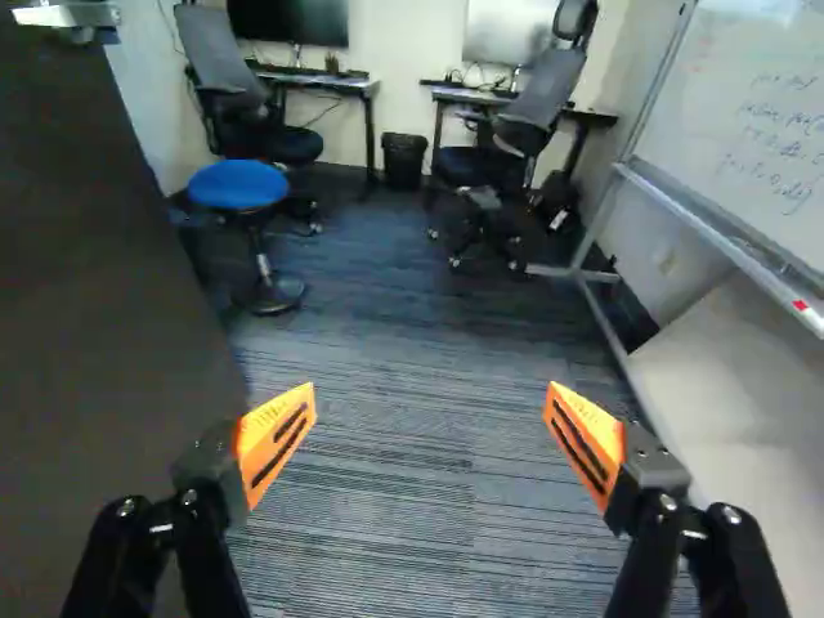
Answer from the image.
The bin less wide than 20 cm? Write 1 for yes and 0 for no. 0
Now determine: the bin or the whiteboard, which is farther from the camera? the bin
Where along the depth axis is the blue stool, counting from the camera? roughly 106.6 cm
